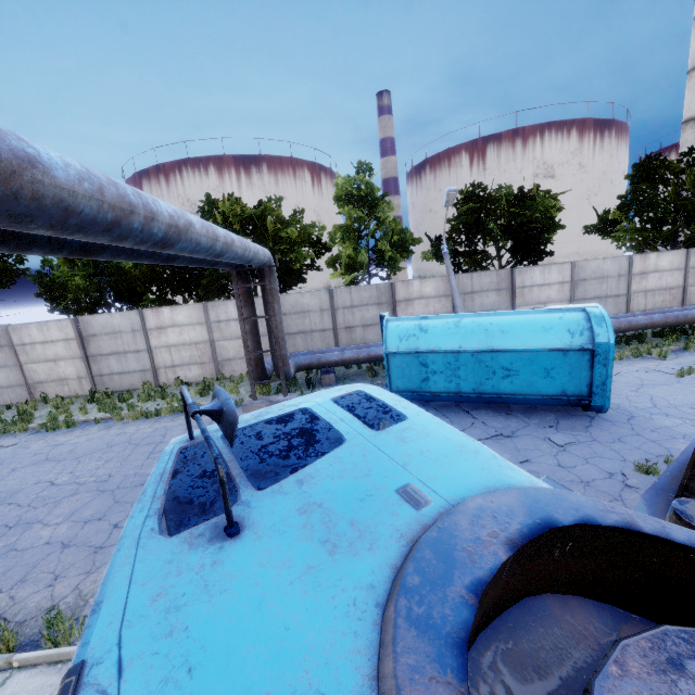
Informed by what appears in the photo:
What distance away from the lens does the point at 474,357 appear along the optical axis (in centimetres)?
937

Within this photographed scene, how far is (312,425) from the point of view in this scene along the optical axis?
3.37m

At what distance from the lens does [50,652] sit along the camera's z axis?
431cm

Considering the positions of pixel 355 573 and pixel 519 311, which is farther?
pixel 519 311

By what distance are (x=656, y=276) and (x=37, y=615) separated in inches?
948

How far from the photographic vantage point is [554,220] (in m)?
19.5

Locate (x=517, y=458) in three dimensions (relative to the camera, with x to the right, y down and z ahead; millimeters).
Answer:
(3672, 2405, 7508)

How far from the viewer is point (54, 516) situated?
7.33 m

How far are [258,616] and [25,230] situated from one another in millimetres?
2651

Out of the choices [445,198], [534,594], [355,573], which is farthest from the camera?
[445,198]

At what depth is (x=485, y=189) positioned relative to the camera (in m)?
20.4

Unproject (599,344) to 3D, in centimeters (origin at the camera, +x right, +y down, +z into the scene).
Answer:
(591, -6, 814)

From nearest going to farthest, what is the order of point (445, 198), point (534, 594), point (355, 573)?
1. point (355, 573)
2. point (534, 594)
3. point (445, 198)

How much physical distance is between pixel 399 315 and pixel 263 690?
1594cm

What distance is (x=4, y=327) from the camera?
15641 millimetres

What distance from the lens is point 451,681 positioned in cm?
108

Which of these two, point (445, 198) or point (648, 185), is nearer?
point (445, 198)

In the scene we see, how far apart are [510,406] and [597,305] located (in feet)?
11.5

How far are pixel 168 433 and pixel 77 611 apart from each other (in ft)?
20.8

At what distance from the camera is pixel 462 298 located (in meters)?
16.6

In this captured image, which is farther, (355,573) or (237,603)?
(355,573)

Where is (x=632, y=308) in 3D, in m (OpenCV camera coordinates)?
(14.15, -1.91, 17.25)

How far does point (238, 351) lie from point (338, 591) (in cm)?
1595
